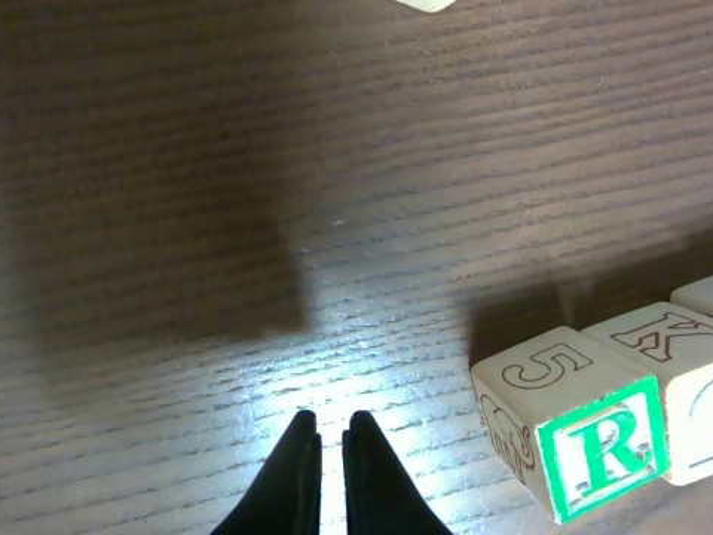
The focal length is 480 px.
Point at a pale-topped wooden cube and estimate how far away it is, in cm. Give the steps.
Pixel: (568, 399)
Edges: (498, 453), (655, 379)
Apparent size = √((655 - 498)² + (453 - 379)²) = 174 px
True size ≈ 4.1 cm
Distance from the camera = focal length × true size / apparent size = 480 × 4.1 / 174 = 11.3 cm
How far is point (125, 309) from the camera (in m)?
0.11
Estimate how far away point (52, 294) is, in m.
0.10
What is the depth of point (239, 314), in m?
0.11
